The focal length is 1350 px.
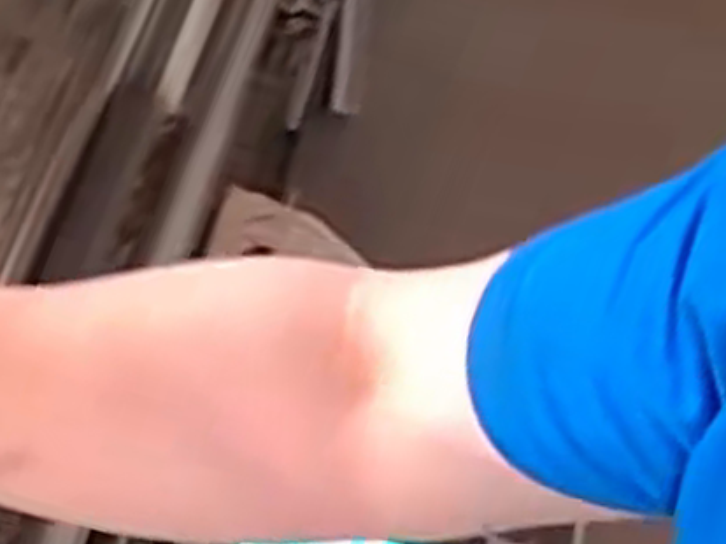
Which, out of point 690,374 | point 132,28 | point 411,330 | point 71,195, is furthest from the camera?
point 132,28

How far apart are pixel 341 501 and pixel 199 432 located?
5.7cm

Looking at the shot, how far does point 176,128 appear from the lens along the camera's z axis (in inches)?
57.46

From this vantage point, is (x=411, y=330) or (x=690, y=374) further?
(x=411, y=330)

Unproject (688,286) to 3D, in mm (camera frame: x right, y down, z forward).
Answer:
(79, 4, 340)

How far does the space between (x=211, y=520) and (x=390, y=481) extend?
0.068m

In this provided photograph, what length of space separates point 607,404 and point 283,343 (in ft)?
0.463

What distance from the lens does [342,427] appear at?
0.461 meters

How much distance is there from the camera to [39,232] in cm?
133.9

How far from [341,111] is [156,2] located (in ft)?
1.649

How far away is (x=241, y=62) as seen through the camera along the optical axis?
5.863ft

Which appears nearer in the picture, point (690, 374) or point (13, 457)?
point (690, 374)

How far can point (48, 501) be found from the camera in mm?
473

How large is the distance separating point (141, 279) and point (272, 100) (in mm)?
1370

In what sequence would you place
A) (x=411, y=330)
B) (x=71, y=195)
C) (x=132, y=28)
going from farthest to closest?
(x=132, y=28) → (x=71, y=195) → (x=411, y=330)

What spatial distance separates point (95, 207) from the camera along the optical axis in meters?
1.395

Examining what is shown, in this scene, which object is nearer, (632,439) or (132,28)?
(632,439)

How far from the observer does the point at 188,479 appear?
47.0 centimetres

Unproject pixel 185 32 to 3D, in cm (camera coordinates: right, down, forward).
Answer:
(-22.1, -29.5, 168.5)

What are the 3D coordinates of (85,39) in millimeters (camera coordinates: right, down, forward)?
(-322, -268, 1564)

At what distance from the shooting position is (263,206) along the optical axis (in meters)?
0.886

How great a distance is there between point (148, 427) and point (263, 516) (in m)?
0.056

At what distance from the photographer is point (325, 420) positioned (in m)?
0.463
